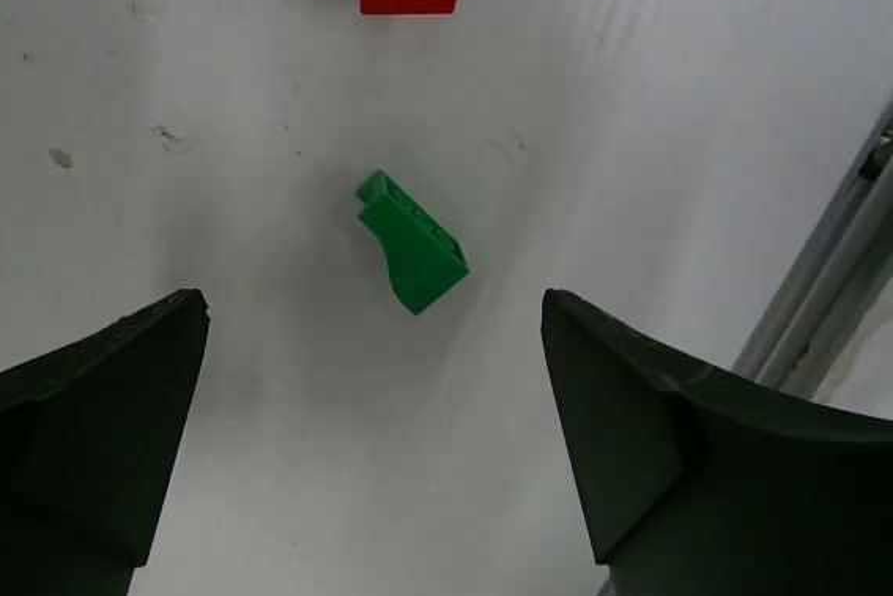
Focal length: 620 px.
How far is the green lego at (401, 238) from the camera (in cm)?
16.2
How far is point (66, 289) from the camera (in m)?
0.169
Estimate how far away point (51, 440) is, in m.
0.084
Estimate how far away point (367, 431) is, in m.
0.200
